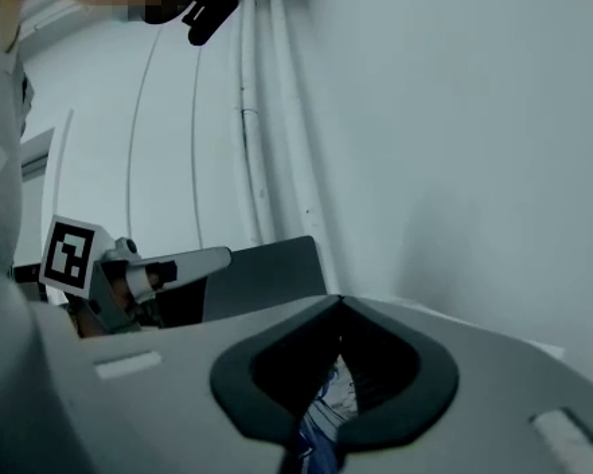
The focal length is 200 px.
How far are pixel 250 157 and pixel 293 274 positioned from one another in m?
0.444

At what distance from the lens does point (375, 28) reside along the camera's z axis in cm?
41.0

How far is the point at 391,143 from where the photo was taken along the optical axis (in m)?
0.515

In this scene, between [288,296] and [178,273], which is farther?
[288,296]

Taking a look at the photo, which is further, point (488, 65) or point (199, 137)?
point (199, 137)

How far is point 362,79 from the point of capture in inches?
22.22

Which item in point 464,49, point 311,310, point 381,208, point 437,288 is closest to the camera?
point 311,310

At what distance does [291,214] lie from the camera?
80.0cm

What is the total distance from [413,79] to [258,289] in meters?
0.755

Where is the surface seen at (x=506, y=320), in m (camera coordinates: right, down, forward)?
(0.382, 0.186, 0.258)

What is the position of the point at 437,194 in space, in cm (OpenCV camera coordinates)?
(33.4, -9.4, 40.1)

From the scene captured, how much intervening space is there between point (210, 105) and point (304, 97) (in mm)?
439

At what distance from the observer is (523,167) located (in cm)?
18.8

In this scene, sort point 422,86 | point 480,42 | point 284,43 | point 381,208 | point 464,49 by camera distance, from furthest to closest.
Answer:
point 284,43
point 381,208
point 422,86
point 464,49
point 480,42

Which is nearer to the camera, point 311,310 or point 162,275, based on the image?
point 311,310

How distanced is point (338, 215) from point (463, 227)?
0.505 meters

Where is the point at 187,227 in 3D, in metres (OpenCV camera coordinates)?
(-0.418, -0.025, 0.770)

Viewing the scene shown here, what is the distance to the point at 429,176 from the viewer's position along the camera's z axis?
1.351 feet

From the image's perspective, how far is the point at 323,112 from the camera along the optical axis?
83.1cm

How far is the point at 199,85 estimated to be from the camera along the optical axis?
31.06 inches

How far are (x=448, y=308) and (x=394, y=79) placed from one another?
2.118 ft

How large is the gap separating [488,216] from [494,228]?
0.026 metres

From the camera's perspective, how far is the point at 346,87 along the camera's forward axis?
2.222ft
